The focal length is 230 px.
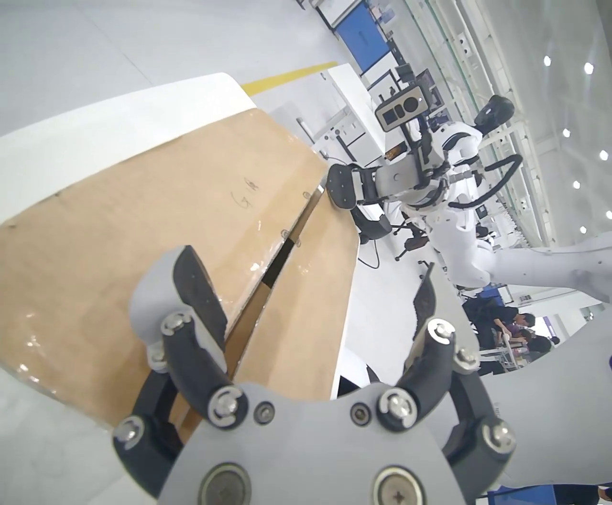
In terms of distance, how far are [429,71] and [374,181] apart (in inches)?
252.03

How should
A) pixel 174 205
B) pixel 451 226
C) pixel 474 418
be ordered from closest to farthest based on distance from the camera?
pixel 474 418
pixel 174 205
pixel 451 226

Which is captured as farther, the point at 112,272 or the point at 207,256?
the point at 207,256

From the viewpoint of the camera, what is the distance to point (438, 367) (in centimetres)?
6.9

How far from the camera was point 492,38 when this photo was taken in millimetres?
3759

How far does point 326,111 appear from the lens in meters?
2.79

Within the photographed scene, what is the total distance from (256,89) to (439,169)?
84.59 inches

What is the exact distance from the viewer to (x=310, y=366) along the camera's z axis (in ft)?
0.61

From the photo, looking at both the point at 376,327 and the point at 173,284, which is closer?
the point at 173,284

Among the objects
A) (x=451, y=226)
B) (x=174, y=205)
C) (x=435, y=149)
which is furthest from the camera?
(x=451, y=226)

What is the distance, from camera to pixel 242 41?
1953 mm

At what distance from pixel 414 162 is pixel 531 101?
648.7cm

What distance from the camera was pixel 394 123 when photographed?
11.66 inches

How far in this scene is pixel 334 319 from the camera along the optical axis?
0.23 m

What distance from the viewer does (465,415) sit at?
0.224 ft

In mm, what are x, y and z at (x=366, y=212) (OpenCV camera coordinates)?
(455, -339, 1926)

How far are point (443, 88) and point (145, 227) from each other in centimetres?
665.8

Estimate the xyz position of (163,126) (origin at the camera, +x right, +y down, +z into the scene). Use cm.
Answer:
(-11.3, -9.5, 16.6)

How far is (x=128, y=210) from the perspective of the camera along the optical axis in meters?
0.13

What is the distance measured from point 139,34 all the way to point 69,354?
1.85 metres

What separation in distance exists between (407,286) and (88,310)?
3100 mm

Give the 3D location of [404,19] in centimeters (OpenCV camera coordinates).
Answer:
(185.1, -473.6, 429.3)

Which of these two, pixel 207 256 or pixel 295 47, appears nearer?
pixel 207 256
